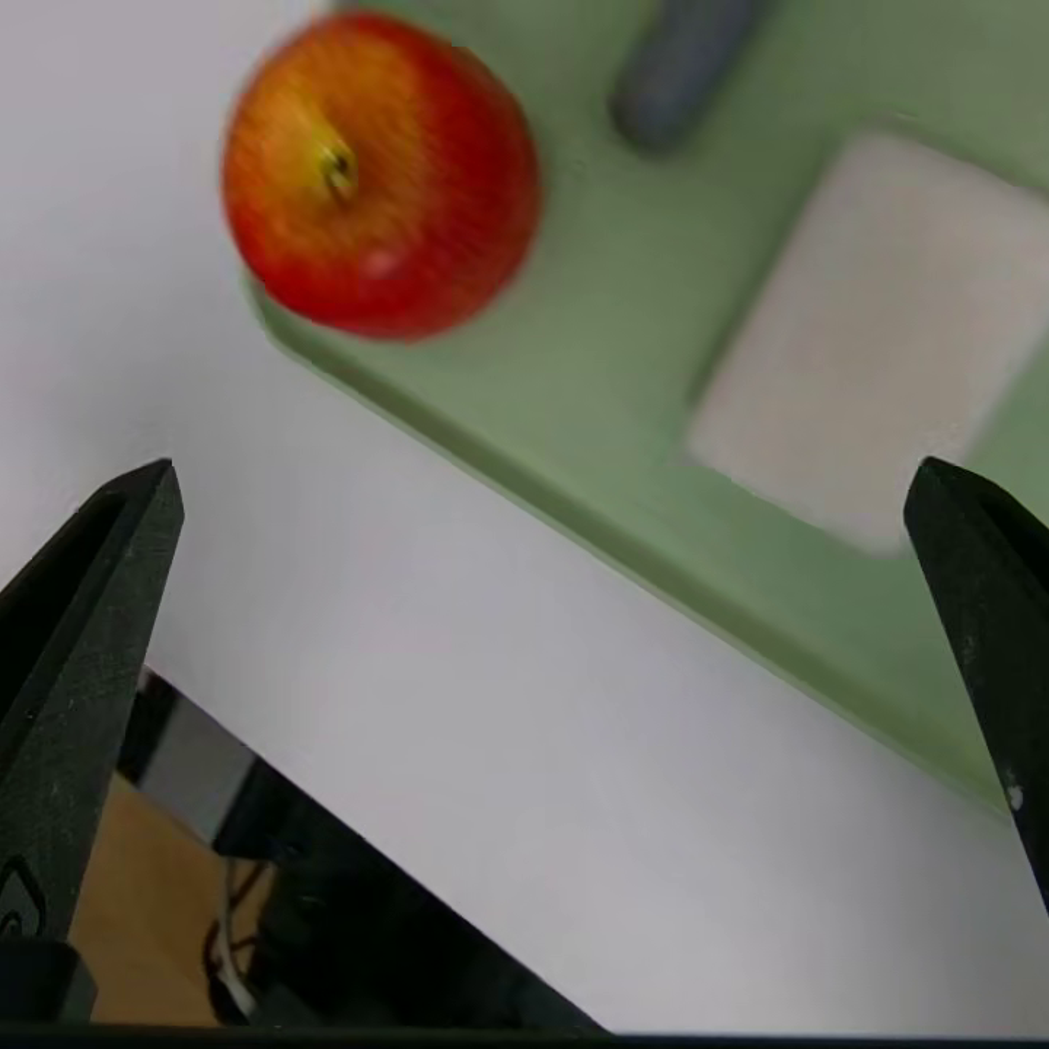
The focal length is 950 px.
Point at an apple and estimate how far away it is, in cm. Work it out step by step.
Pixel: (383, 194)
Edges: (233, 115), (526, 247)
Apparent size = √((526 - 233)² + (247 - 115)²) = 321 px
Physical size ≈ 7.7 cm
Distance = focal length × physical size / apparent size = 950 × 7.7 / 321 = 22.8 cm
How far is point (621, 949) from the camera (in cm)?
30.3
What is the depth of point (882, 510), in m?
0.222
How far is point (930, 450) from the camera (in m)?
0.216
